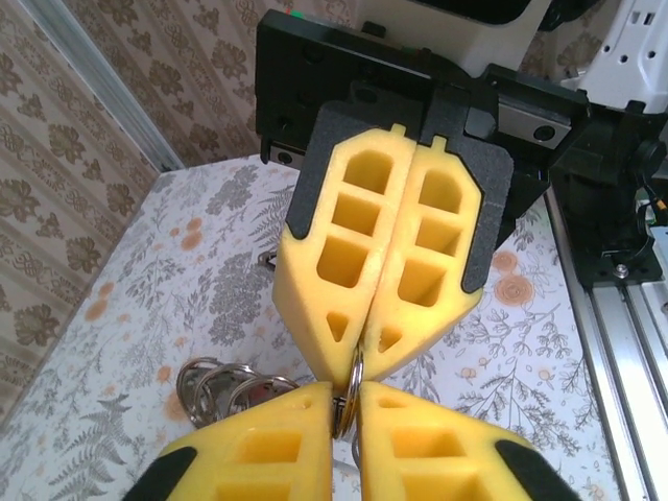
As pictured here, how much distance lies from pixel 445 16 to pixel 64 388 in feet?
2.142

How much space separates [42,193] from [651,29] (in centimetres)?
80.9

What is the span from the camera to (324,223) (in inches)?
3.77

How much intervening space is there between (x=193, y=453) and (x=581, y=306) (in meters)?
0.434

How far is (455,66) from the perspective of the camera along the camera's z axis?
0.387 ft

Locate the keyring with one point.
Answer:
(355,388)

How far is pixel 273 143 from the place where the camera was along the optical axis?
5.89 inches

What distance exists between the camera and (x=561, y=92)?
0.121 m

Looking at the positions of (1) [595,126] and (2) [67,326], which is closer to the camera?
(1) [595,126]

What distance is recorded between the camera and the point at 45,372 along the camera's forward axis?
586mm

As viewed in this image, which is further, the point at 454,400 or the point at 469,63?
the point at 454,400

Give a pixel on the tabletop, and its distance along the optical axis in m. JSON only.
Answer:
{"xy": [157, 313], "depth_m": 0.590}

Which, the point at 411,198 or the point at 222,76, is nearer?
the point at 411,198

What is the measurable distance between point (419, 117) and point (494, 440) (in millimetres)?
80

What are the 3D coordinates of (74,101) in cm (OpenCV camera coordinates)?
(-47.6, -27.1, 72.8)

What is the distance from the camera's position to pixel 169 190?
0.809 meters

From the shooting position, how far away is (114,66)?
75.7 centimetres

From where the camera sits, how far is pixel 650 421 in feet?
1.071

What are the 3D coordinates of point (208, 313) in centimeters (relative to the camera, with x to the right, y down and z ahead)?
(-17.8, 8.6, 55.8)
